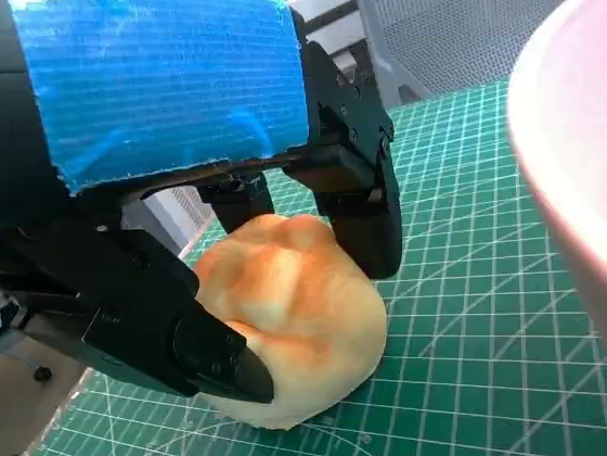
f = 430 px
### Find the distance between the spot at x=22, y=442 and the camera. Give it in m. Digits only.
1.285

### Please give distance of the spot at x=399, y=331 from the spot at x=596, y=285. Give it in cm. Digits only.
12.9

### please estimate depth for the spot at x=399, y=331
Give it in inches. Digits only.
6.4

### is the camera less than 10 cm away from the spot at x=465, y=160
No

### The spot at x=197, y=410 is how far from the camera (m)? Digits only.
0.173

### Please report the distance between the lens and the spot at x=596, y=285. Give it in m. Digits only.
0.039

